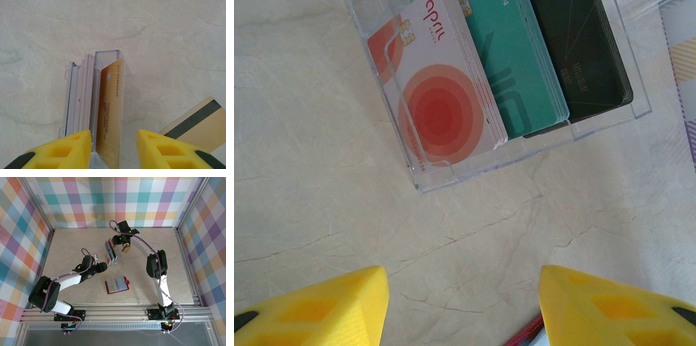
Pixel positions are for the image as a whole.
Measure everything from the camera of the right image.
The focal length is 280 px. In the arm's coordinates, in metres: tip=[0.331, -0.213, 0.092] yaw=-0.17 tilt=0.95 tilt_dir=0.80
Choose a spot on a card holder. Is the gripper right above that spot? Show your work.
Card holder: pixel (526, 333)
Spot straight below the gripper: (376, 270)
Gap right in the picture: about 0.113 m
Gap up in the picture: about -0.047 m
Picture right, in the arm's axes = (cos(yaw), sin(yaw)) = (cos(-0.17), sin(-0.17)) = (0.986, -0.169)
Picture up, in the arm's axes = (-sin(yaw), cos(yaw)) = (0.169, 0.986)
Move = gap right * picture right + gap up * picture up = 0.113 * (0.986, -0.169) + (-0.047) * (0.169, 0.986) = (0.103, -0.065) m
Target = tip + move = (0.331, -0.213) + (0.103, -0.065) = (0.434, -0.278) m
Length of the move = sqrt(0.103^2 + (-0.065)^2) = 0.122 m
Lined up (within 0.02 m)? 0.122 >= 0.02, so no
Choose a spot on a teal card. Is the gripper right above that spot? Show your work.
Teal card: pixel (519, 68)
Spot straight below the gripper: (376, 270)
Gap right in the picture: about 0.037 m
Gap up in the picture: about 0.098 m
Picture right, in the arm's axes = (cos(yaw), sin(yaw)) = (cos(-0.17), sin(-0.17)) = (0.986, -0.169)
Picture up, in the arm's axes = (-sin(yaw), cos(yaw)) = (0.169, 0.986)
Move = gap right * picture right + gap up * picture up = 0.037 * (0.986, -0.169) + 0.098 * (0.169, 0.986) = (0.053, 0.090) m
Target = tip + move = (0.331, -0.213) + (0.053, 0.090) = (0.384, -0.123) m
Length of the move = sqrt(0.053^2 + 0.090^2) = 0.104 m
Lined up (within 0.02 m)? 0.104 >= 0.02, so no
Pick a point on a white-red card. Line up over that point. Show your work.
White-red card: pixel (440, 108)
Spot straight below the gripper: (376, 270)
Gap right in the picture: about 0.014 m
Gap up in the picture: about 0.083 m
Picture right, in the arm's axes = (cos(yaw), sin(yaw)) = (cos(-0.17), sin(-0.17)) = (0.986, -0.169)
Picture up, in the arm's axes = (-sin(yaw), cos(yaw)) = (0.169, 0.986)
Move = gap right * picture right + gap up * picture up = 0.014 * (0.986, -0.169) + 0.083 * (0.169, 0.986) = (0.028, 0.079) m
Target = tip + move = (0.331, -0.213) + (0.028, 0.079) = (0.359, -0.134) m
Length of the move = sqrt(0.028^2 + 0.079^2) = 0.084 m
Lined up to begin with (within 0.02 m)? 0.084 >= 0.02, so no
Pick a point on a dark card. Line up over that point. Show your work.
Dark card: pixel (580, 50)
Spot straight below the gripper: (376, 270)
Gap right in the picture: about 0.059 m
Gap up in the picture: about 0.106 m
Picture right, in the arm's axes = (cos(yaw), sin(yaw)) = (cos(-0.17), sin(-0.17)) = (0.986, -0.169)
Picture up, in the arm's axes = (-sin(yaw), cos(yaw)) = (0.169, 0.986)
Move = gap right * picture right + gap up * picture up = 0.059 * (0.986, -0.169) + 0.106 * (0.169, 0.986) = (0.076, 0.095) m
Target = tip + move = (0.331, -0.213) + (0.076, 0.095) = (0.407, -0.118) m
Length of the move = sqrt(0.076^2 + 0.095^2) = 0.122 m
Lined up to begin with (within 0.02 m)? 0.122 >= 0.02, so no
